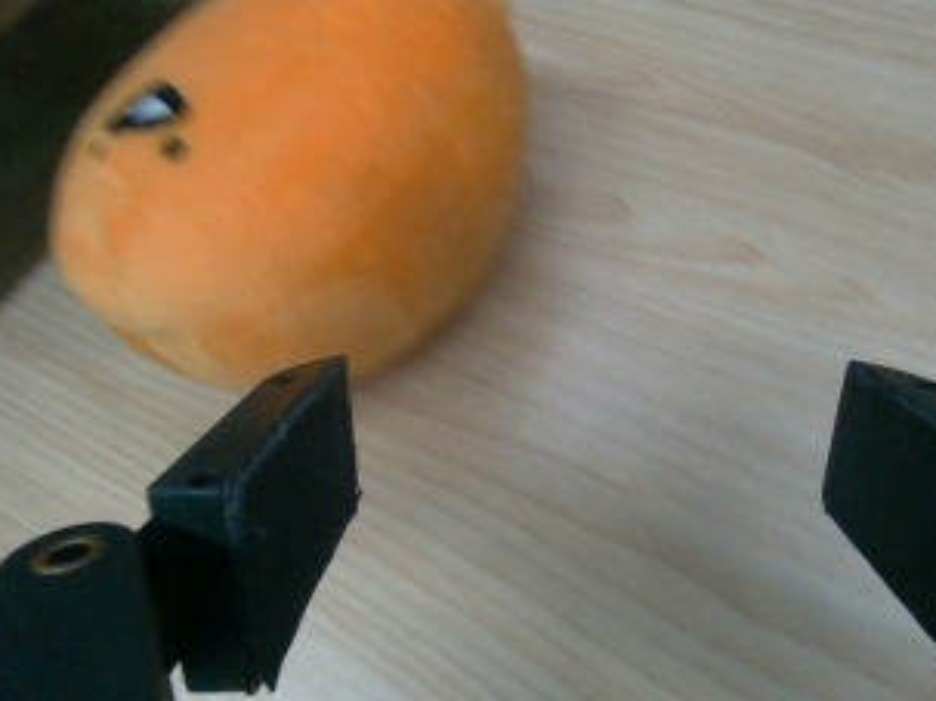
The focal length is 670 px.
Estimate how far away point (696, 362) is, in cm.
21.8
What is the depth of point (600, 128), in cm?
26.5
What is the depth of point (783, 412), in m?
0.21
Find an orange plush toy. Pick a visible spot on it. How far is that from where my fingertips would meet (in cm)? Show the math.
Where the fingertips would meet: pixel (577, 409), depth ≈ 11.2 cm
Orange plush toy: pixel (291, 177), depth ≈ 16.5 cm
Ahead = object depth − fingertip depth = 16.5 − 11.2 = 5.3 cm
Right of the fingertips ≈ -6.6 cm
Down from the fingertips ≈ -5.4 cm
Straight-line distance = √(ahead² + right² + down²) = √(5.3² + (-6.6)² + (-5.4)²) = 10.0 cm
